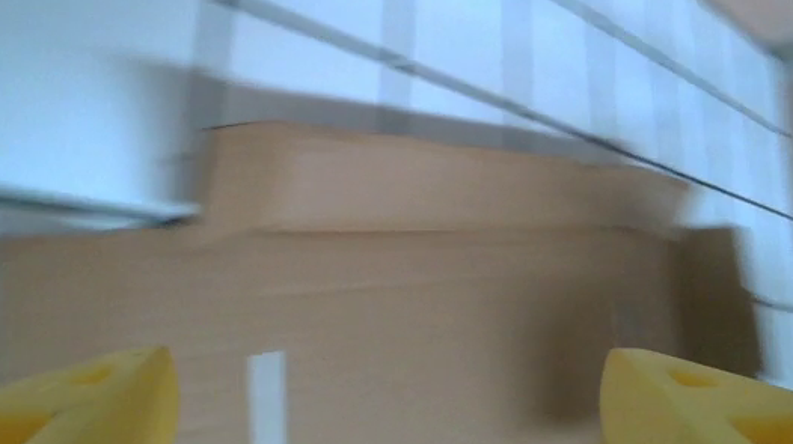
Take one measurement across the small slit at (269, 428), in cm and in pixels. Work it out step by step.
Real size ≈ 1.5 cm
Opposite edges: (249, 429), (287, 428)
Size in pixels = √((287 - 249)² + (429 - 428)²) = 38 px
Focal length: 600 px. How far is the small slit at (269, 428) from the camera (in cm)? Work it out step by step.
Distance from the camera = focal length · real size / size in pixels = 600 · 1.5 / 38 = 23.7 cm
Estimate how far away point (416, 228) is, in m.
0.30
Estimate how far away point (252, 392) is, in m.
0.23
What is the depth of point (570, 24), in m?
0.43
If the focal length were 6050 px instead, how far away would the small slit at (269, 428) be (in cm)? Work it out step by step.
Distance from the camera = focal length · real size / size in pixels = 6050 · 1.5 / 38 = 238.8 cm
